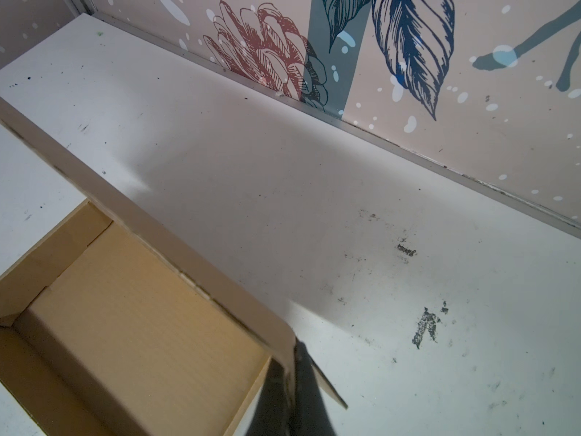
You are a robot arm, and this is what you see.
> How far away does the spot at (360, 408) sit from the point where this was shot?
11 in
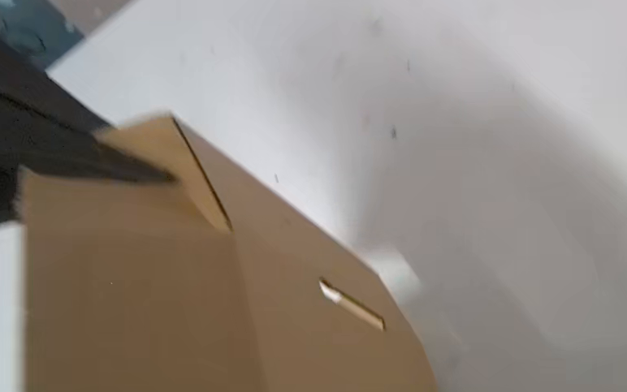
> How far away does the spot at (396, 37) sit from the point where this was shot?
17 in
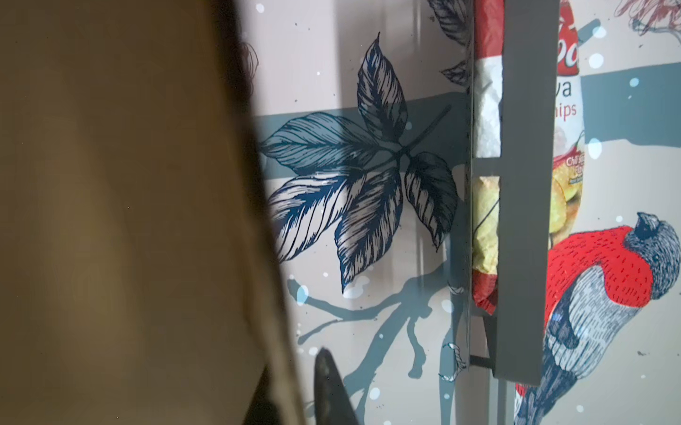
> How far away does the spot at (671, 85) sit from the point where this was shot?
17 in
